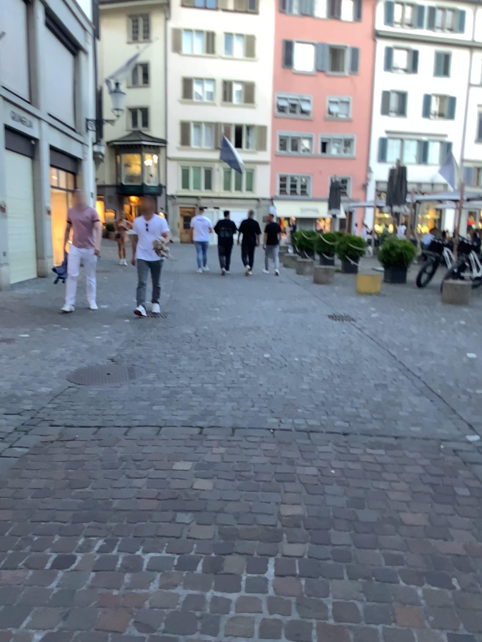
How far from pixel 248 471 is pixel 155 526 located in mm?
670

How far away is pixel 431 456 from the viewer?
3020 millimetres

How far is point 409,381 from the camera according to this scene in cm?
450

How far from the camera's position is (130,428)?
3414mm

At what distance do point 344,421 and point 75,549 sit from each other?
6.53ft

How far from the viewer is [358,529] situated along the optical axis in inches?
89.0

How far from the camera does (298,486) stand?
8.66ft

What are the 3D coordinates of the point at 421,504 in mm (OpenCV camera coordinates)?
(853, 894, 2488)

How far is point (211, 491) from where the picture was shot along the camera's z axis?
8.46ft

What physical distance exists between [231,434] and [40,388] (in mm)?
1824

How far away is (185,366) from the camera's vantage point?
4.88 meters

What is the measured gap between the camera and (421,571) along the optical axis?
200 cm

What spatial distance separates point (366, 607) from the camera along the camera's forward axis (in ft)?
5.94

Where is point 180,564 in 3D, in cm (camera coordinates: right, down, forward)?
(-23, 96, 202)

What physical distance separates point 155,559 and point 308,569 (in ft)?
1.93

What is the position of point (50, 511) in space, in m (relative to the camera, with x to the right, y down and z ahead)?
(-0.87, 0.91, 2.43)
